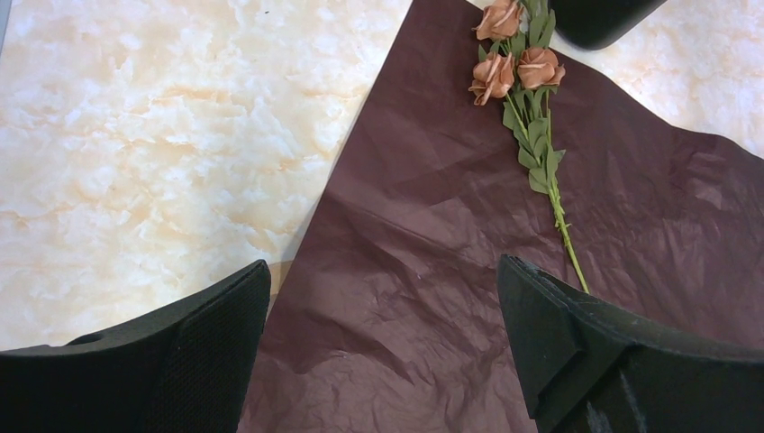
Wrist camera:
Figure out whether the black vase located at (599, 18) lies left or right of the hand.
Right.
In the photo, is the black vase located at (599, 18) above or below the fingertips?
Above.
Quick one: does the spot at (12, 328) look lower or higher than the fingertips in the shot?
Lower.
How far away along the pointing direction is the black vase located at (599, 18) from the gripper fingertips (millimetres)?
Approx. 343 mm.
